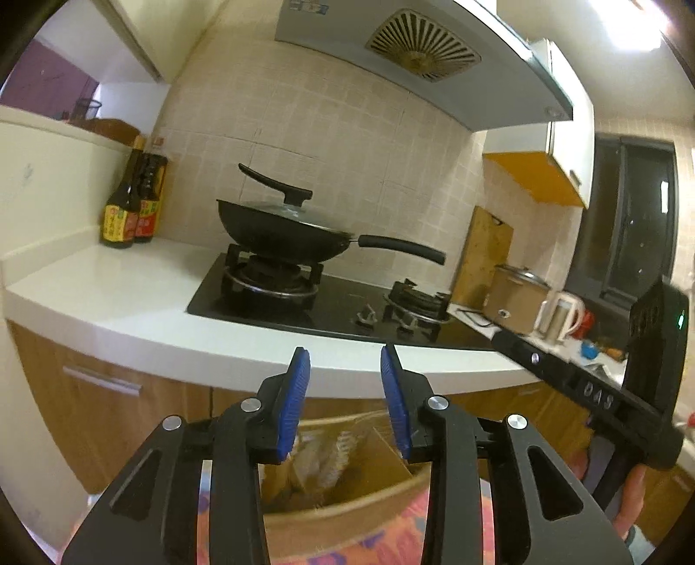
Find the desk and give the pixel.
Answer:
[108, 286]

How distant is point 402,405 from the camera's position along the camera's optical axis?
0.079 meters

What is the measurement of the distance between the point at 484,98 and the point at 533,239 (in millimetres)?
873

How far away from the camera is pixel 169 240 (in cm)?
68.1

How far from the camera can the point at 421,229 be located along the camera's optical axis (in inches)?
39.42

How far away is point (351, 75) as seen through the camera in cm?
72.1

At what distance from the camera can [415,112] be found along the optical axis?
83.7 centimetres

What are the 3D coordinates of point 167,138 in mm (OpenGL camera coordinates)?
(-569, 475, -603)

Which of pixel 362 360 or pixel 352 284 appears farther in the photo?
pixel 352 284

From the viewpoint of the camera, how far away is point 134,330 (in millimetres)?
244

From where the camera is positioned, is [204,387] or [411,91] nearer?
[204,387]

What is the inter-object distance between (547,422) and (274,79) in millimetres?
1540

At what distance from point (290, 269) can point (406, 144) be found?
2.174 feet

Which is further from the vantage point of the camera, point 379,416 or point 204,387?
point 204,387

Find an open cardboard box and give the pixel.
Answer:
(347, 491)

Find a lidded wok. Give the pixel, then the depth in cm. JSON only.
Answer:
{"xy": [286, 228], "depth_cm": 44.7}

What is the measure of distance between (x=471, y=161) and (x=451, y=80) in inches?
16.21

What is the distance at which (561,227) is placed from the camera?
105.7 centimetres

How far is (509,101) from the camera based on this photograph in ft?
1.991

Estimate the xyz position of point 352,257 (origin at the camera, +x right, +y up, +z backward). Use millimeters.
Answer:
(20, 110, -947)
